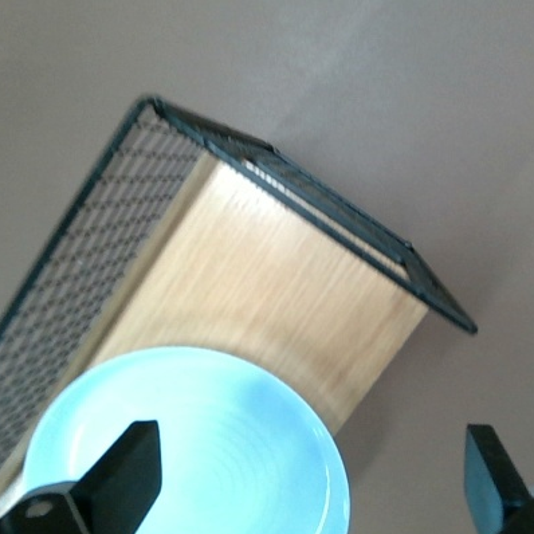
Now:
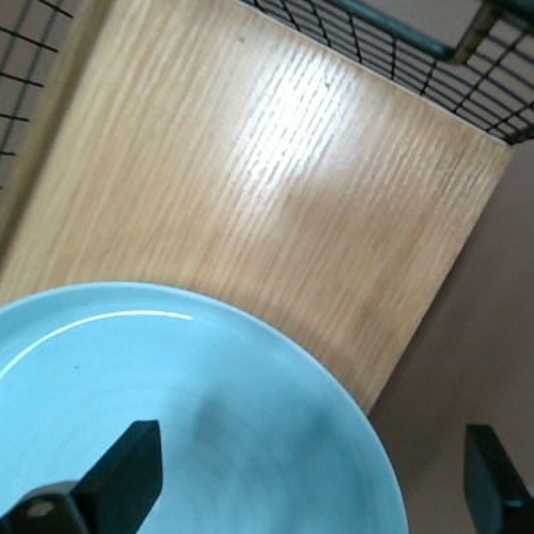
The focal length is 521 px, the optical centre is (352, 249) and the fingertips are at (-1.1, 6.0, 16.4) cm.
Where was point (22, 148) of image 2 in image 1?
[141, 253]
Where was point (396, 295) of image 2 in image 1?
[360, 368]
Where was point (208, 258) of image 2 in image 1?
[249, 332]
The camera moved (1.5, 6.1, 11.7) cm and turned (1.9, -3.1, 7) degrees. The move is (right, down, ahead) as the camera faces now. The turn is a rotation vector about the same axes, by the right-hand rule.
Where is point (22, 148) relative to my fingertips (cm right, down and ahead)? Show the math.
Same point in image 1: (141, 253)
Lens distortion: small
Without the rotation = (141, 253) rotated by (-1.9, 3.1, -7) degrees = (176, 294)
Parallax in x = 176 - 22 = 154 px
Pixels from centre = 176 - 352 = -176 px
Depth = (focal length · move right - pixels from centre · move ahead) / parallax = (521 · 1.5 - (-176) · 11.7) / 154 = (781.5 - (-2059.2)) / 154 = 2840.7 / 154 = 18.4 cm
Right of the camera = (x - centre x) · depth / focal length = (22 - 352) · 18.4 / 521 = -11.7 cm
Down from the camera = (y - centre y) · depth / focal length = (148 - 249) · 18.4 / 521 = -3.6 cm
From the fingertips = (right, down, depth) - fingertips = (-11.7, -3.6, 18.4) - (-1.1, 6.0, 16.4) = (-10.6, -9.6, 2.0) cm
If I closed now, would that point be between the fingertips? no
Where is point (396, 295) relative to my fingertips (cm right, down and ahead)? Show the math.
Same point in image 1: (360, 368)
Lens distortion: small
Without the rotation = (360, 368) rotated by (-1.9, 3.1, -7) degrees = (404, 383)
Parallax in y = 383 - 295 = 88 px
Pixels from centre = 383 - 249 = 134 px
Depth = (focal length · move down - pixels from centre · move ahead) / parallax = (521 · 6.1 - 134 · 11.7) / 88 = (3178.1 - 1567.8) / 88 = 1610.3 / 88 = 18.3 cm
Right of the camera = (x - centre x) · depth / focal length = (396 - 352) · 18.3 / 521 = 1.5 cm
Down from the camera = (y - centre y) · depth / focal length = (295 - 249) · 18.3 / 521 = 1.6 cm
From the fingertips = (right, down, depth) - fingertips = (1.5, 1.6, 18.3) - (-1.1, 6.0, 16.4) = (2.6, -4.4, 1.9) cm
If I closed now, would that point be between the fingertips? no
